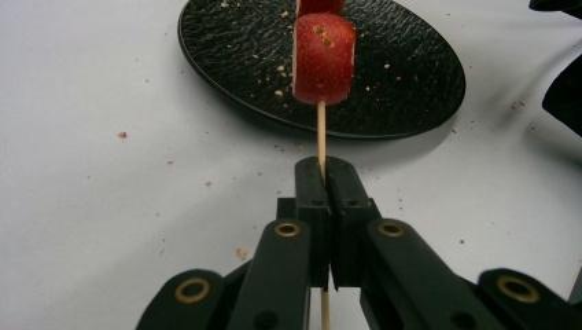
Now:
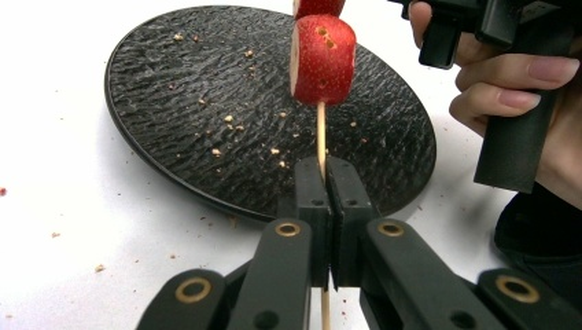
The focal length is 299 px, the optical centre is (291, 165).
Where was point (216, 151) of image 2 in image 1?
[278, 92]
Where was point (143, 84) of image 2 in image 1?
[208, 45]
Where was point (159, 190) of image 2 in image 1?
[237, 128]
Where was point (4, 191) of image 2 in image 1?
[124, 135]
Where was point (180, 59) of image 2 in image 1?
[230, 24]
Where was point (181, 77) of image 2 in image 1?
[234, 38]
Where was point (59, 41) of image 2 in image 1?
[125, 21]
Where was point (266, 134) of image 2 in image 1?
hidden
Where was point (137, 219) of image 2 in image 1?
[226, 149]
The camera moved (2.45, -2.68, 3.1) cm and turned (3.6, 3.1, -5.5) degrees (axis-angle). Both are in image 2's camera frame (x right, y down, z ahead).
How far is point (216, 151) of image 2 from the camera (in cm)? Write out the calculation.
In image 1: (278, 92)
Lens distortion: small
Without the rotation = (278, 92) rotated by (-3.6, -3.1, 5.5) degrees = (268, 110)
Parallax in x = 268 − 216 = 52 px
Pixels from centre = 268 − 291 = -23 px
Depth = (focal length × move right − pixels from centre × move ahead) / parallax = (299 × 2.45 − (-23) × 3.1) / 52 = (732.55 − (-71.3)) / 52 = 803.85 / 52 = 15.5 cm
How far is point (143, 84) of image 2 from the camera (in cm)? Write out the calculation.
In image 1: (208, 45)
Lens distortion: small
Without the rotation = (208, 45) rotated by (-3.6, -3.1, 5.5) degrees = (204, 57)
Parallax in x = 204 − 143 = 61 px
Pixels from centre = 204 − 291 = -87 px
Depth = (focal length × move right − pixels from centre × move ahead) / parallax = (299 × 2.45 − (-87) × 3.1) / 61 = (732.55 − (-269.7)) / 61 = 1002.25 / 61 = 16.4 cm
